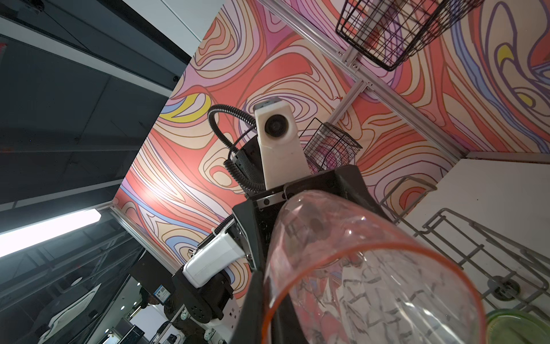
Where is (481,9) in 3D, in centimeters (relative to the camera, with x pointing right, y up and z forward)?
(35.0, 24.2, 30.8)

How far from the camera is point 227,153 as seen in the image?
764 mm

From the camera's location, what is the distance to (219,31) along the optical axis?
28.43 inches

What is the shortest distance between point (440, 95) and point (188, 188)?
87.3 cm

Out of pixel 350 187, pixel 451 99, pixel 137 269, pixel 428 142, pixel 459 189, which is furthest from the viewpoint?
pixel 137 269

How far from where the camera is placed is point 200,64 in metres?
0.746

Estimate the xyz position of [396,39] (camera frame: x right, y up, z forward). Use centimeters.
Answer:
(32.5, 30.1, 46.9)

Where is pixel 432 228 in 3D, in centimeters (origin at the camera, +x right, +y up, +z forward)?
(44.6, -14.0, 50.8)

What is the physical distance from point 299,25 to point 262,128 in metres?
0.664

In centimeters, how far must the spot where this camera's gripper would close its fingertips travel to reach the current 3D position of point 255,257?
2.8

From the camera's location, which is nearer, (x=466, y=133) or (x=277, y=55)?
(x=466, y=133)

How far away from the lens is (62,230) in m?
0.669

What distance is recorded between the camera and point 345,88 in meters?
0.672

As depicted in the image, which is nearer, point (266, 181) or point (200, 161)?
point (266, 181)

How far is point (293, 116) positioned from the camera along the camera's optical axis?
171 millimetres

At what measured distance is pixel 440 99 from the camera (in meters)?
0.518

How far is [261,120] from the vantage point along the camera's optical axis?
16.9 centimetres

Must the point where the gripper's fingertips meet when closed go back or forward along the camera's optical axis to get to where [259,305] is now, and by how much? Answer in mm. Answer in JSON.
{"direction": "back", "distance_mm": 24}

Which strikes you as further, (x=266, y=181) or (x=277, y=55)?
(x=277, y=55)

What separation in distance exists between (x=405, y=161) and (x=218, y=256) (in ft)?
2.231

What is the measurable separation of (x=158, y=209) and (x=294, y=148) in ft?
2.742

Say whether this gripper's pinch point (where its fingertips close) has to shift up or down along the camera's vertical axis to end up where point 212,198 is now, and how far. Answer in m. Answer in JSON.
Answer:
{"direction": "down", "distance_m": 0.052}

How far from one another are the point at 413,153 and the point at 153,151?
99.3 cm

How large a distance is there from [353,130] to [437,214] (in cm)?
33.3

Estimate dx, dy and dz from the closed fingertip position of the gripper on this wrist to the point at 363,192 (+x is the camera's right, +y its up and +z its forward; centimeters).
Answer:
(7.5, 3.6, 4.7)

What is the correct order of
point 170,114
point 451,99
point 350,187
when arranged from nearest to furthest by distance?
point 350,187 → point 451,99 → point 170,114

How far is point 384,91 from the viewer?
631 mm
